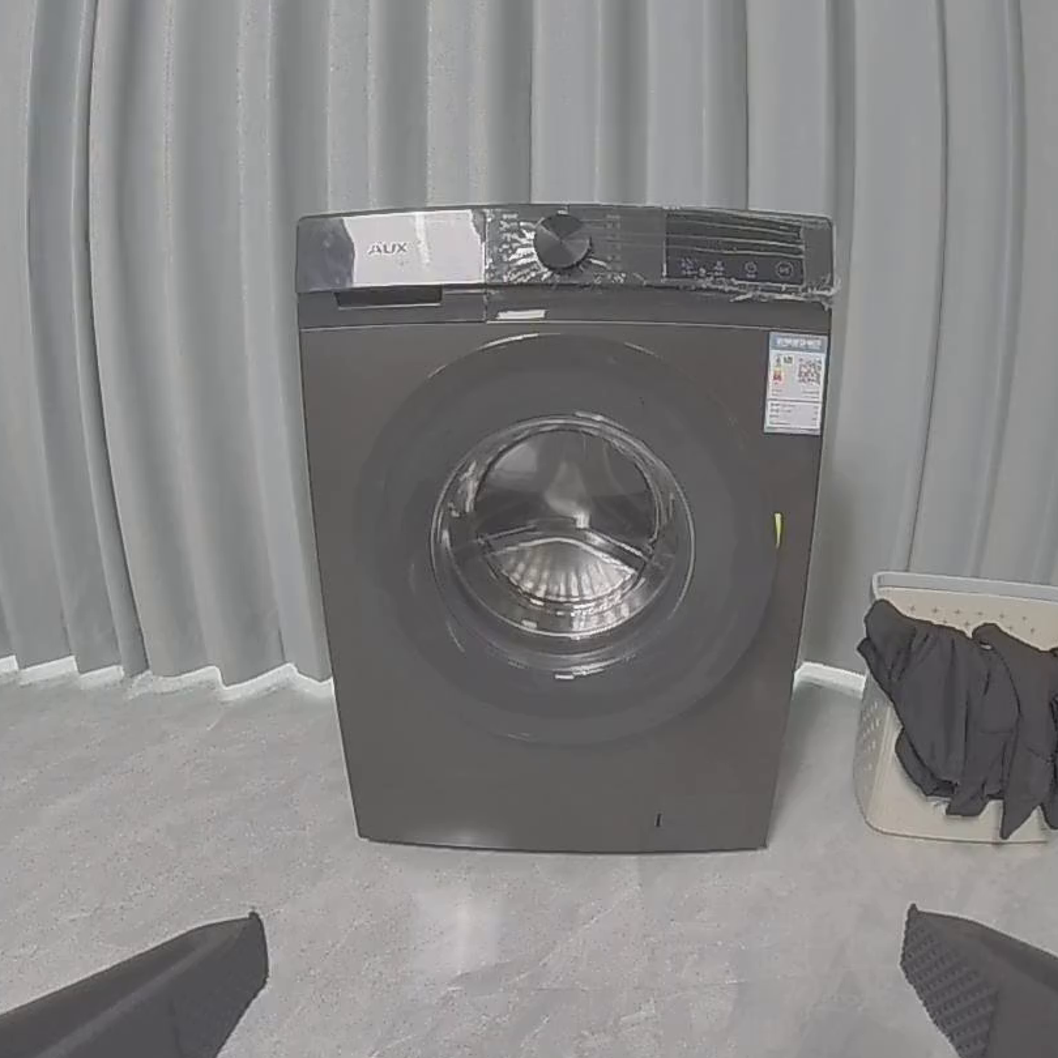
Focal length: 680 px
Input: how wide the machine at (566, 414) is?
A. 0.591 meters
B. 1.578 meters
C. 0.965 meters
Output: A.
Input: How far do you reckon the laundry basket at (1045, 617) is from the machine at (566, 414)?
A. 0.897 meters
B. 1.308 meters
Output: A.
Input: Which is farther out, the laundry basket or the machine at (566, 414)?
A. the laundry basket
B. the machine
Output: A.
